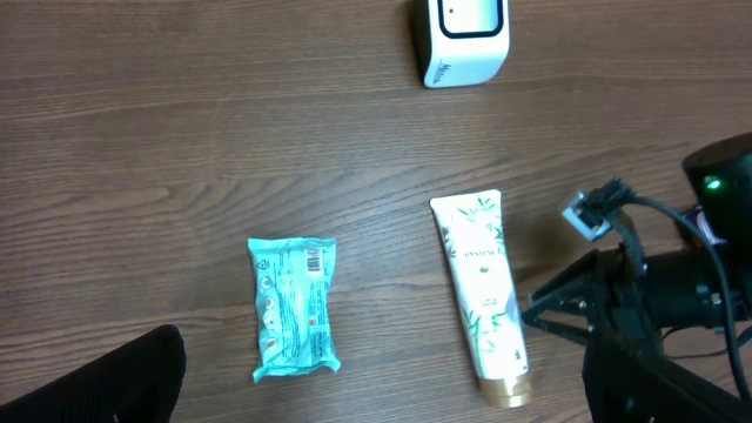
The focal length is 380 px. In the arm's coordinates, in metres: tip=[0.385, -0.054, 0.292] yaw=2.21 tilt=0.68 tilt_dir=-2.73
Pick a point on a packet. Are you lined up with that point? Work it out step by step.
Packet: at (294, 308)
Where the gripper would land if lowered vertically: (323, 307)
Offset right in the image ≈ -0.026 m
Offset up in the image ≈ -0.002 m
Image right, in the arm's axes = (cos(yaw), sin(yaw)) = (cos(2.21), sin(2.21)) = (-0.597, 0.803)
Image up, in the arm's axes = (-sin(yaw), cos(yaw)) = (-0.803, -0.597)
Move = offset right × image right + offset up × image up = -0.026 × (-0.597, 0.803) + (-0.002) × (-0.803, -0.597) = (0.017, -0.020) m
New position = tip + move = (0.385, -0.054) + (0.017, -0.020) = (0.402, -0.074) m
Distance to move = √(0.017² + (-0.020)²) = 0.026 m
Lined up (within 0.02 m)? 0.026 ≥ 0.02, so no
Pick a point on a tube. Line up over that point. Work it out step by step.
Tube: at (482, 293)
Where the gripper would land if lowered vertically: (323, 307)
Offset right in the image ≈ 0.159 m
Offset up in the image ≈ 0.014 m
Image right, in the arm's axes = (cos(yaw), sin(yaw)) = (cos(2.21), sin(2.21)) = (-0.597, 0.803)
Image up, in the arm's axes = (-sin(yaw), cos(yaw)) = (-0.803, -0.597)
Move = offset right × image right + offset up × image up = 0.159 × (-0.597, 0.803) + 0.014 × (-0.803, -0.597) = (-0.106, 0.119) m
New position = tip + move = (0.385, -0.054) + (-0.106, 0.119) = (0.279, 0.065) m
Distance to move = √((-0.106)² + 0.119²) = 0.159 m
Lined up before moving (within 0.02 m)? 0.159 ≥ 0.02, so no
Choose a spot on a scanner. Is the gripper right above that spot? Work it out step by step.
Scanner: at (463, 34)
Where the gripper would land if lowered vertically: (323, 307)
Offset right in the image ≈ 0.129 m
Offset up in the image ≈ 0.274 m
Image right, in the arm's axes = (cos(yaw), sin(yaw)) = (cos(2.21), sin(2.21)) = (-0.597, 0.803)
Image up, in the arm's axes = (-sin(yaw), cos(yaw)) = (-0.803, -0.597)
Move = offset right × image right + offset up × image up = 0.129 × (-0.597, 0.803) + 0.274 × (-0.803, -0.597) = (-0.297, -0.060) m
New position = tip + move = (0.385, -0.054) + (-0.297, -0.060) = (0.088, -0.114) m
Distance to move = √((-0.297)² + (-0.060)²) = 0.303 m
Lined up (within 0.02 m)? 0.303 ≥ 0.02, so no
